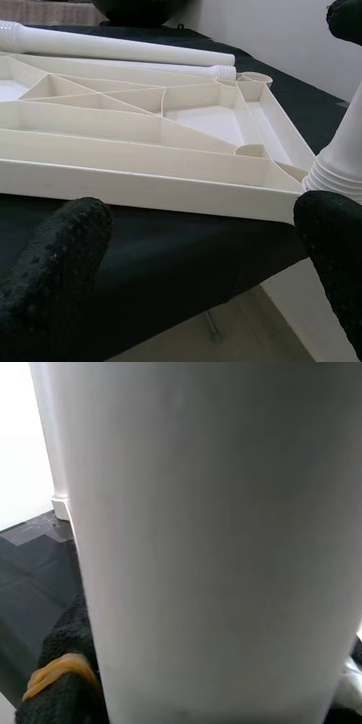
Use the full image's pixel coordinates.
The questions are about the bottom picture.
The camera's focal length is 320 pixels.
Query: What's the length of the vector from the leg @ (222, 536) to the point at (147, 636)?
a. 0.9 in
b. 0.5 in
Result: a. 0.9 in
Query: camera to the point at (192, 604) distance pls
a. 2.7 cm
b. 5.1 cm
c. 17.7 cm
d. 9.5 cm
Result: b. 5.1 cm
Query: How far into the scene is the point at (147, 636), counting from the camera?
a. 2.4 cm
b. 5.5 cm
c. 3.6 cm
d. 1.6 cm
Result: b. 5.5 cm
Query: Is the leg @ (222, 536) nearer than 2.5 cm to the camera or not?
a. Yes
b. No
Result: b. No
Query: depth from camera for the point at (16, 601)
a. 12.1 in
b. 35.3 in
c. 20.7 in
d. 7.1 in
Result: a. 12.1 in
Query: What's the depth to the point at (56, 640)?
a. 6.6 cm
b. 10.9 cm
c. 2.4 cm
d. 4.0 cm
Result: a. 6.6 cm
